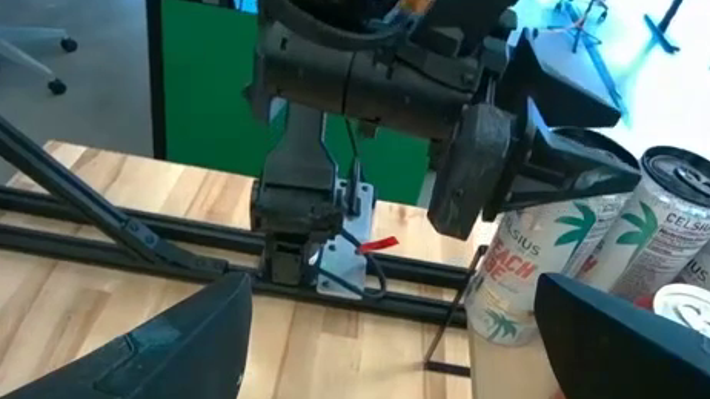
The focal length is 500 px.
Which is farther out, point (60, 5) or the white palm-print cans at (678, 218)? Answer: point (60, 5)
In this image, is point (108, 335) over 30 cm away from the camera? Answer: yes
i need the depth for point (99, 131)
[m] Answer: 1.941 m
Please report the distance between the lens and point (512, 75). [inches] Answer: 11.9 in
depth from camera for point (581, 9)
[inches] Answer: 145.7 in
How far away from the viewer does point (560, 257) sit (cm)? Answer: 29.3 cm
